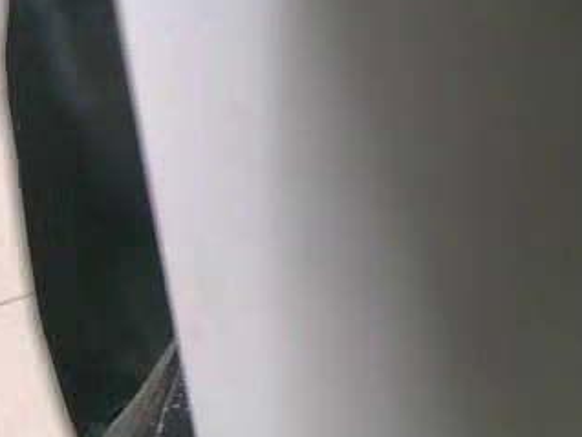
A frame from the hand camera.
[request] What depth does the camera see pixel <365, 269> at? A rough figure will do.
[reply] It's roughly 5 cm from the lens.
[request] camera to pixel <286, 240> distance pls
A rough figure will do.
[reply] Pixel <286, 240> sits about 5 cm away.
[request] Please report the distance between the lens and pixel <506, 249>. A rough figure will do.
[reply] Pixel <506, 249> sits about 5 cm away.
[request] Tell me how far it is between pixel <194, 30> and pixel <365, 269>. A rough figure will do.
[reply] It comes to 2 cm.
